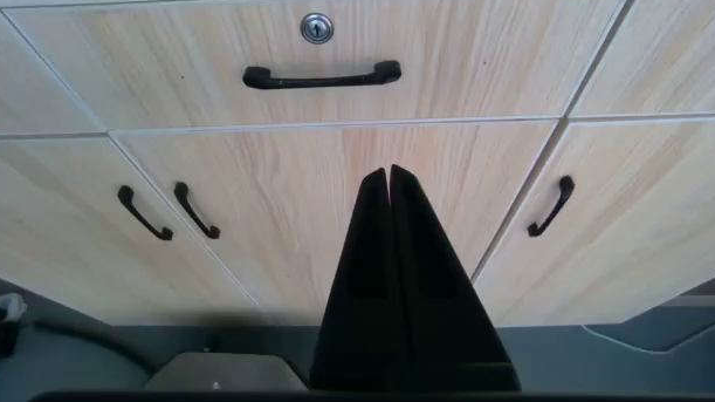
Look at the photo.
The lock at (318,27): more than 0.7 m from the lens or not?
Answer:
No
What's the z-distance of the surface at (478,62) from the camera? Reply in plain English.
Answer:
The depth is 0.334 m.
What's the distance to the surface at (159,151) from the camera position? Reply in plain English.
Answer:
Roughly 0.416 m.
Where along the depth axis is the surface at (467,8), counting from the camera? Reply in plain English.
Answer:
Estimated at 0.288 m.
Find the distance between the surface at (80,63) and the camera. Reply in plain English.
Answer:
Roughly 0.311 m from the viewpoint.
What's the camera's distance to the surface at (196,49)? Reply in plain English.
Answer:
0.304 m or so.
